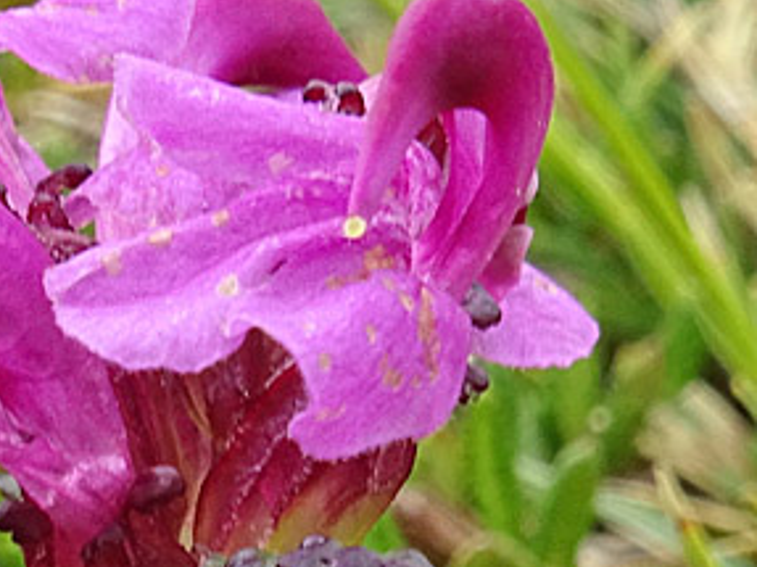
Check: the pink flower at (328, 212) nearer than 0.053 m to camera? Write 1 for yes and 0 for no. 0
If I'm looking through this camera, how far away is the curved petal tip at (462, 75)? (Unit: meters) 0.099 m
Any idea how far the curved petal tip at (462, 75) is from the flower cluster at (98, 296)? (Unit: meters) 0.015 m
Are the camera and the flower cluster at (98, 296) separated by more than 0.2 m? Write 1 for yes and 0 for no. 0
